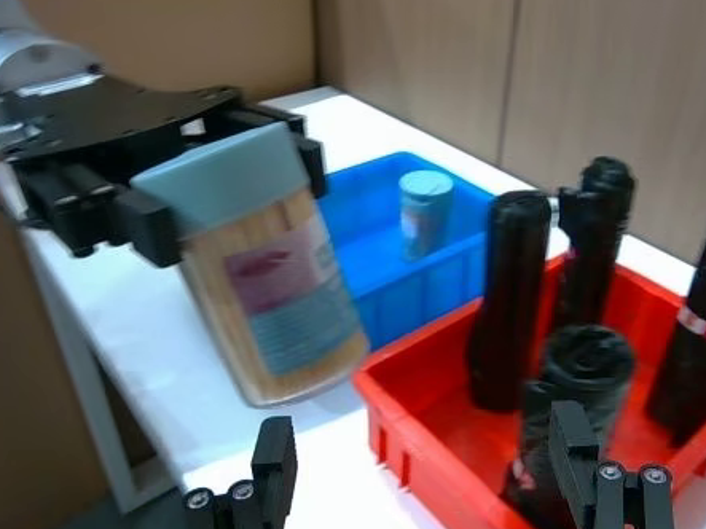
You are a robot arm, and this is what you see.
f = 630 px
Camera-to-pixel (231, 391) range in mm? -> 483 mm.
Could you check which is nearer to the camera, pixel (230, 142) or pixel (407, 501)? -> Pixel (230, 142).
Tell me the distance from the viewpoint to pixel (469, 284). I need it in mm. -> 544 mm.
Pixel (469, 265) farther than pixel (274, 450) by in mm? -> 375 mm.
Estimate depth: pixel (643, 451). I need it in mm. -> 422 mm.
